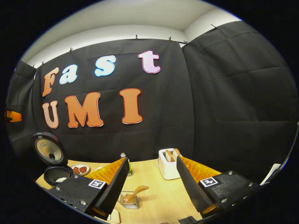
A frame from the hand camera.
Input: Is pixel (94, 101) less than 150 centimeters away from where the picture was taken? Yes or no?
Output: Yes.
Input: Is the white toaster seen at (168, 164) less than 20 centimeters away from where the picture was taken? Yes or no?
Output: No.
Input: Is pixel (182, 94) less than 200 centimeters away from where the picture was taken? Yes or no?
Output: Yes.
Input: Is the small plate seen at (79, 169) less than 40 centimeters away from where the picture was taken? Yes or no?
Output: No.
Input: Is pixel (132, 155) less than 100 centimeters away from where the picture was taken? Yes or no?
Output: Yes.
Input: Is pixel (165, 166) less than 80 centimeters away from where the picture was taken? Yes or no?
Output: Yes.
